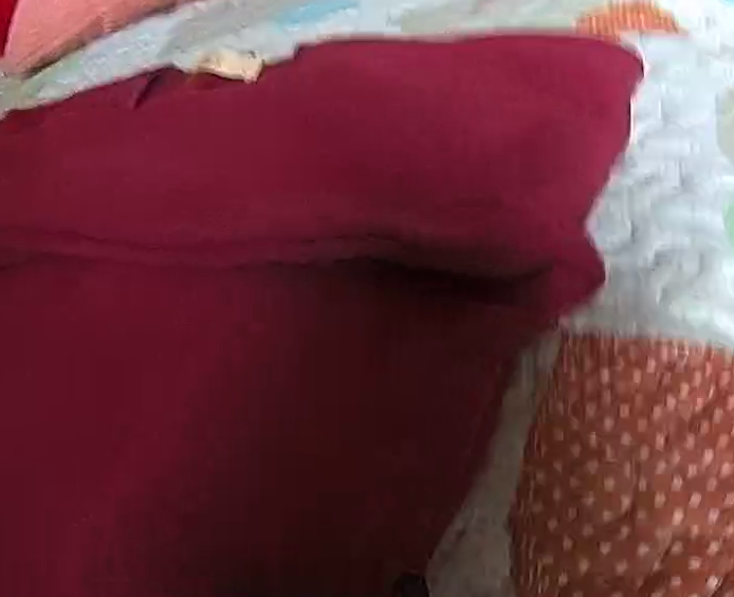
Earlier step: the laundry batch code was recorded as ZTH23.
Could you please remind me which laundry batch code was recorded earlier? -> The laundry batch code recorded earlier was ZTH23.
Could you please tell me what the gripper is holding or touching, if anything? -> No gripper is clearly visible, so I can't tell whether it is holding or touching anything.
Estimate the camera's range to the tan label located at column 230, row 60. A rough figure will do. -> approx. 15in
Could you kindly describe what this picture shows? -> A dark red piece of fabric with a small pale tag at its top edge lies on a quilted cover that has white areas and an orange-brown patch with white dots.
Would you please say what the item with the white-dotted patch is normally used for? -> Covering a bed
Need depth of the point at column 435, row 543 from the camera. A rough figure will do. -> approx. 5in
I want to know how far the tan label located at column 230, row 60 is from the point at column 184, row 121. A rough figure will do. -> approx. 4in
